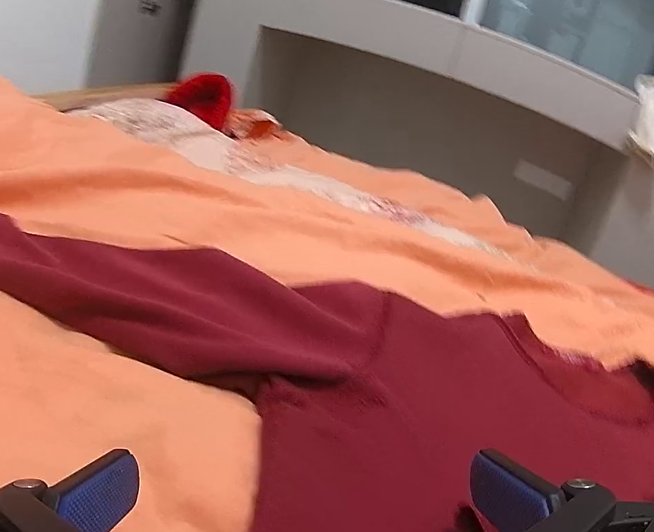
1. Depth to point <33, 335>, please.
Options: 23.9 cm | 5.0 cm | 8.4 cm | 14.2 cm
23.9 cm
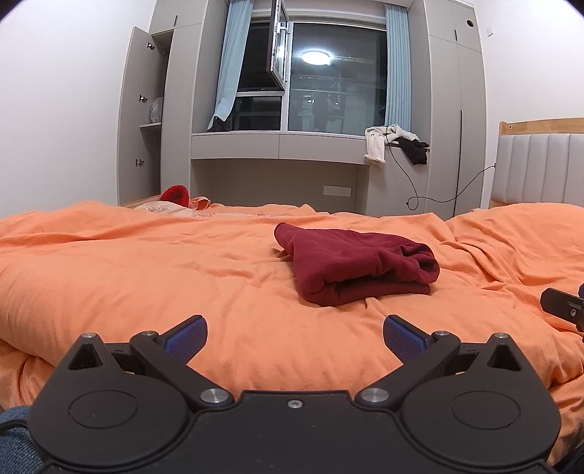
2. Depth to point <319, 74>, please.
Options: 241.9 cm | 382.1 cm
241.9 cm
